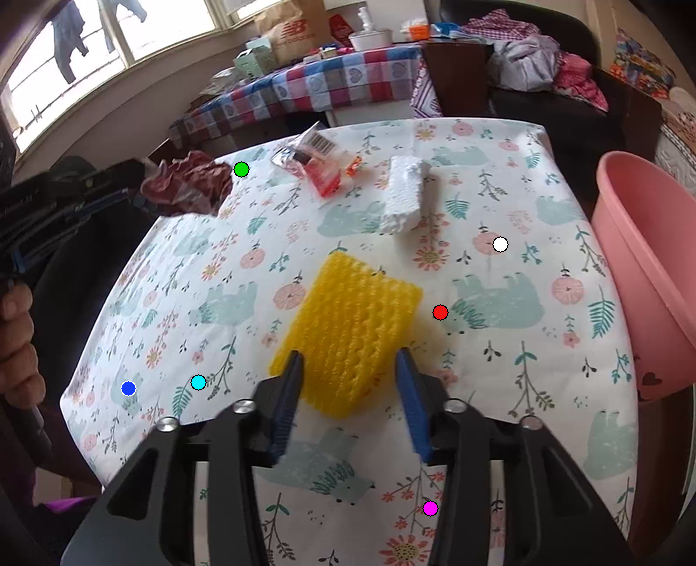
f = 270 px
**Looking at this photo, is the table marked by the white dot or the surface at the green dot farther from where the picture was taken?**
The surface at the green dot is further.

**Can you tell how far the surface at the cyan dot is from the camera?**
Roughly 15.2 cm.

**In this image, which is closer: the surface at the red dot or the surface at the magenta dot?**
The surface at the magenta dot, it seems.

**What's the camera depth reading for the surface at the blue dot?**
Looks like 16.0 cm.

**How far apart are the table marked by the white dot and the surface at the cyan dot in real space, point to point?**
22.2 cm or so.

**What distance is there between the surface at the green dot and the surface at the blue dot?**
It comes to 30.2 cm.

